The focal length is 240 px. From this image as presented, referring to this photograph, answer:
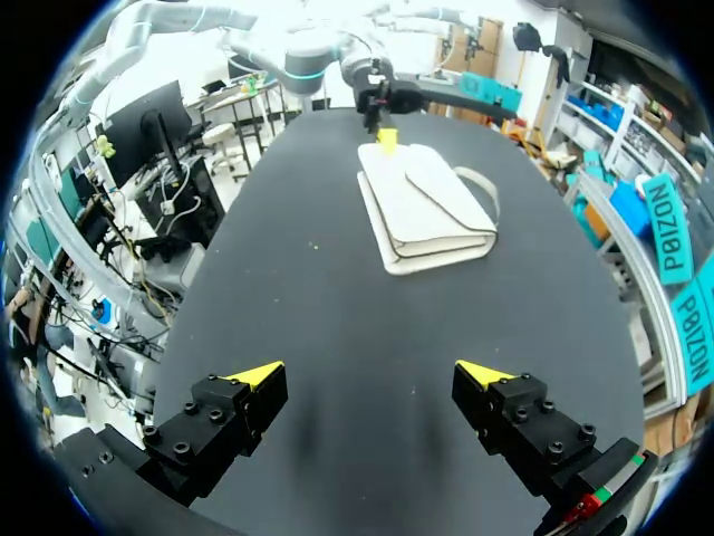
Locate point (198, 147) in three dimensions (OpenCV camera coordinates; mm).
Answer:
(-2251, -1703, 2141)

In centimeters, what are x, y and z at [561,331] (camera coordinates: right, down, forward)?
(24.4, 6.8, 22.3)

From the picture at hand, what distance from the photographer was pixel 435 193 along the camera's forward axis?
25.2cm

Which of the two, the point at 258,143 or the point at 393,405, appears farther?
the point at 258,143

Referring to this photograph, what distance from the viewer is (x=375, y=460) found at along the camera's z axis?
0.15 m

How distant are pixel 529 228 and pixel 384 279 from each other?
0.28 metres

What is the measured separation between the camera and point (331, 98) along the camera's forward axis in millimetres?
2406

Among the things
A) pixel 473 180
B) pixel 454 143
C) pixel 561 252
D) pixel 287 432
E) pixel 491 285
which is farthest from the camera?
pixel 454 143

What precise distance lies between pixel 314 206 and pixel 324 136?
279mm

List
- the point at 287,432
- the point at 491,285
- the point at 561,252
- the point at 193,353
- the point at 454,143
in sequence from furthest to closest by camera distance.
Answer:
the point at 454,143
the point at 561,252
the point at 491,285
the point at 193,353
the point at 287,432

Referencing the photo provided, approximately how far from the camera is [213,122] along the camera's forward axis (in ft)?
7.75

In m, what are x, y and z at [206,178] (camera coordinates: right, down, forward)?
(-0.922, -0.565, 1.022)

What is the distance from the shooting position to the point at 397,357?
0.21 m

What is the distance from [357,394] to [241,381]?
13.1cm

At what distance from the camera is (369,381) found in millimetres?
195

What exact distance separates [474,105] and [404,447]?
1.54 m

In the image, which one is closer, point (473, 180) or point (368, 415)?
point (368, 415)

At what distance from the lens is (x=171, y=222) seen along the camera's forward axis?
0.88 metres

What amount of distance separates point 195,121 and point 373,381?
12.781ft

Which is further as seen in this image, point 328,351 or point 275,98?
point 275,98

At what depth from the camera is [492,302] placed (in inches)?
9.65

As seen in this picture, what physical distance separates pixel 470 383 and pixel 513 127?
3.74m

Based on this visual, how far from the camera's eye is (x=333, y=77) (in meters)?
2.16
